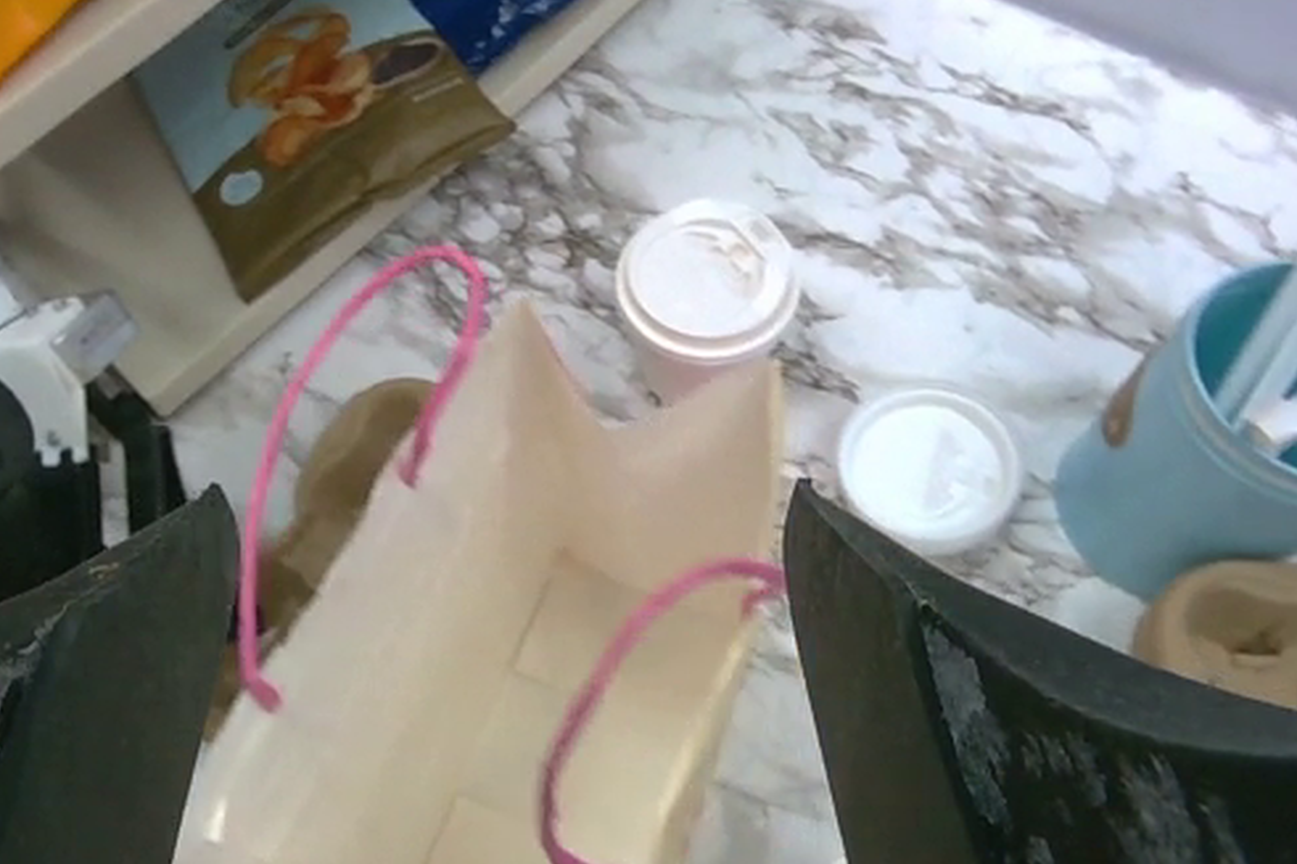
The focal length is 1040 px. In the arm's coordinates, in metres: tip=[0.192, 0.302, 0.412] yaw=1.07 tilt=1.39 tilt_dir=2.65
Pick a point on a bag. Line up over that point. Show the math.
Bag: at (363, 860)
Where the gripper would land: (613, 842)
Gap right in the image: about -0.091 m
Gap up in the image: about -0.017 m
Image right, in the arm's axes = (cos(yaw), sin(yaw)) = (cos(1.07), sin(1.07)) = (0.480, 0.877)
Image up, in the arm's axes = (-sin(yaw), cos(yaw)) = (-0.877, 0.480)
Move = gap right * image right + gap up * image up = -0.091 * (0.480, 0.877) + (-0.017) * (-0.877, 0.480) = (-0.029, -0.088) m
New position = tip + move = (0.192, 0.302) + (-0.029, -0.088) = (0.163, 0.214) m
Length of the move = sqrt((-0.029)^2 + (-0.088)^2) = 0.093 m
Lined up to begin with (within 0.02 m)? 0.093 >= 0.02, so no
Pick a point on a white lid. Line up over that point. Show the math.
White lid: at (931, 463)
Where the gripper would land: (613, 842)
Gap right in the image: about 0.175 m
Gap up in the image: about 0.174 m
Image right, in the arm's axes = (cos(yaw), sin(yaw)) = (cos(1.07), sin(1.07)) = (0.480, 0.877)
Image up, in the arm's axes = (-sin(yaw), cos(yaw)) = (-0.877, 0.480)
Move = gap right * image right + gap up * image up = 0.175 * (0.480, 0.877) + 0.174 * (-0.877, 0.480) = (-0.069, 0.237) m
New position = tip + move = (0.192, 0.302) + (-0.069, 0.237) = (0.123, 0.539) m
Length of the move = sqrt((-0.069)^2 + 0.237^2) = 0.247 m
Lined up to begin with (within 0.02 m)? 0.247 >= 0.02, so no
